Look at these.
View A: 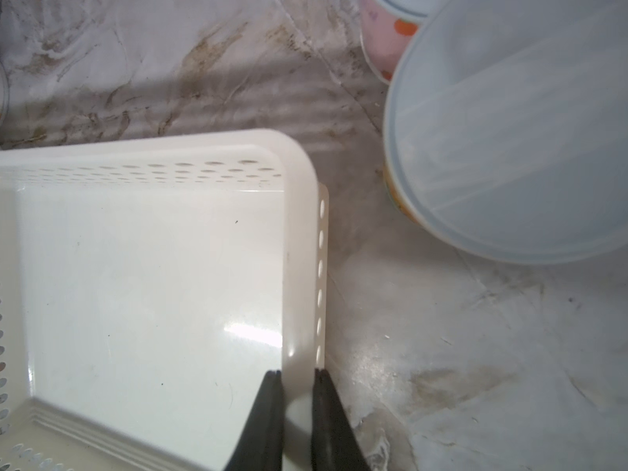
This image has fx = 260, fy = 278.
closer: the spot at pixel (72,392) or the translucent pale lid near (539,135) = the translucent pale lid near (539,135)
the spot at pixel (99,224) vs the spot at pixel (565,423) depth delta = 2.5 inches
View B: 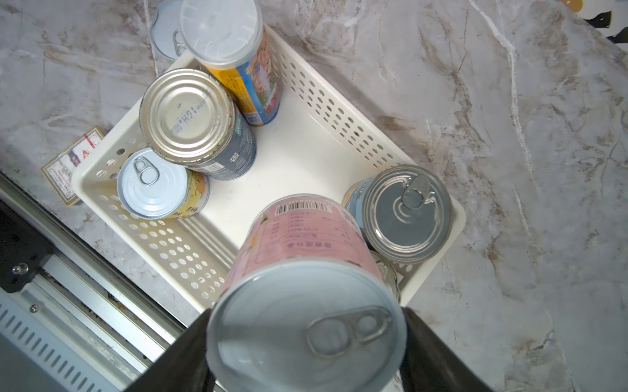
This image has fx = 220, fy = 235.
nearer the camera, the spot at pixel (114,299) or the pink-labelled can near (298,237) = the pink-labelled can near (298,237)
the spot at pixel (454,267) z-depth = 12.3 inches
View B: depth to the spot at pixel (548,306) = 12.4 inches
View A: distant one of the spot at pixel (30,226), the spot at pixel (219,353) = the spot at pixel (30,226)
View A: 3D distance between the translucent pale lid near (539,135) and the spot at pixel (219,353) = 8.1 inches
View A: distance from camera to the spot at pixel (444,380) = 6.4 inches
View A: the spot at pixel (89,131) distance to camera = 8.5 inches
